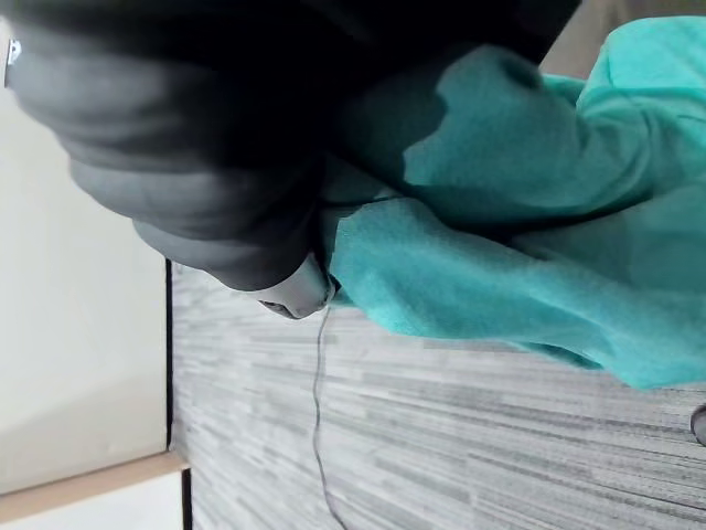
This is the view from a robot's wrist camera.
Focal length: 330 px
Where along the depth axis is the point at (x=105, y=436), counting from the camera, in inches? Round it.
Somewhere near 86 in.
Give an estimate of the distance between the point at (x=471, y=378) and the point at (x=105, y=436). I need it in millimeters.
About 2498 mm.
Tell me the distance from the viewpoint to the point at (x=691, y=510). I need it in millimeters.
About 472 mm from the camera.
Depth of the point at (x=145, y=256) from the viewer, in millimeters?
Close to 2546 mm.
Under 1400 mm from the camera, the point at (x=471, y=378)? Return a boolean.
True
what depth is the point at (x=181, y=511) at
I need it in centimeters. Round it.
That's 205 cm.
